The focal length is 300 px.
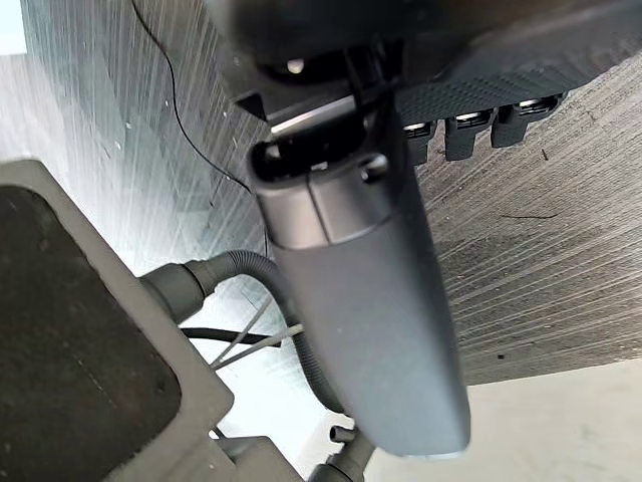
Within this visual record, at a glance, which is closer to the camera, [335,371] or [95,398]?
[335,371]

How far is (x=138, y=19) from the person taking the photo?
2.272ft

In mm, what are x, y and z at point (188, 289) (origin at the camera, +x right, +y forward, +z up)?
(-149, 323, -48)

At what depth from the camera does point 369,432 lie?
0.076 m

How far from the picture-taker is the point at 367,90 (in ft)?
0.159

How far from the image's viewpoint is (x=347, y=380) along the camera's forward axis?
2.61 inches

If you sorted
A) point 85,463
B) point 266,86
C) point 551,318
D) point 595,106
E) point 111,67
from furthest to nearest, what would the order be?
point 111,67 > point 551,318 > point 595,106 > point 85,463 > point 266,86

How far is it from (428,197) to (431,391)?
19.81 inches

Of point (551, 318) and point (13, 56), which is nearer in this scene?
point (551, 318)

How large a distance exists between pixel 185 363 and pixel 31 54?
1.278 metres

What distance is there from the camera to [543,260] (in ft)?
1.600

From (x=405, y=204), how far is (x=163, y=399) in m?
0.254

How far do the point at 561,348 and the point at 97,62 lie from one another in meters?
1.281

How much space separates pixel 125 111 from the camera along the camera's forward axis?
851mm

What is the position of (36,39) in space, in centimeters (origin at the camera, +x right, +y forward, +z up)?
(-88.8, 88.9, 62.4)

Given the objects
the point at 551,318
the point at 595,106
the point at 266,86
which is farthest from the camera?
the point at 551,318

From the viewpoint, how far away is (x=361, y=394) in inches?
2.69

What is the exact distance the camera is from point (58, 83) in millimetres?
929

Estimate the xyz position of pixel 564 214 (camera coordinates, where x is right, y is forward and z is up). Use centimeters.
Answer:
(34.6, 44.3, 4.4)

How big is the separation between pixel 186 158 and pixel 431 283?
2.946 ft

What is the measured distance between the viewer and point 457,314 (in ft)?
2.002

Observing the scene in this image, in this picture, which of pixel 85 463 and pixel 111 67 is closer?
pixel 85 463

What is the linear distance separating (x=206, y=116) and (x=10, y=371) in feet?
2.218
